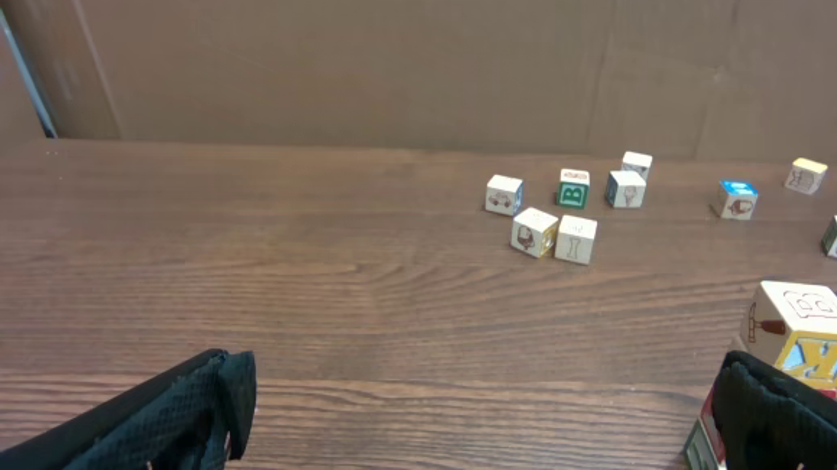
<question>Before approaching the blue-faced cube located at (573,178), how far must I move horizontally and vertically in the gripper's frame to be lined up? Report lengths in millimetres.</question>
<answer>113 right, 112 down</answer>
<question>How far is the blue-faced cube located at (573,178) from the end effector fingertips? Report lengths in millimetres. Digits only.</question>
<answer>415</answer>
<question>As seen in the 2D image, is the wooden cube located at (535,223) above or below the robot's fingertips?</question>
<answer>above</answer>
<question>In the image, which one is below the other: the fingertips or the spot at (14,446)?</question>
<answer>the spot at (14,446)</answer>
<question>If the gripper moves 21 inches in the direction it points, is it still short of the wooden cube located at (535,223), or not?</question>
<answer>no</answer>
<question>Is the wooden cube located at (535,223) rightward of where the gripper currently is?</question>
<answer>yes</answer>
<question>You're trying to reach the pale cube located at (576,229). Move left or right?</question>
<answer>right</answer>
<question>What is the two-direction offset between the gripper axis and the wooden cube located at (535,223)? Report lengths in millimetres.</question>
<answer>62 right, 118 down</answer>
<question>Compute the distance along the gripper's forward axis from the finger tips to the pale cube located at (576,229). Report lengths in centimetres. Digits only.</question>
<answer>28.6</answer>
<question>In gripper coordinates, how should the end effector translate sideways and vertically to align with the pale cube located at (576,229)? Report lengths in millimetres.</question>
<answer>96 right, 120 down</answer>
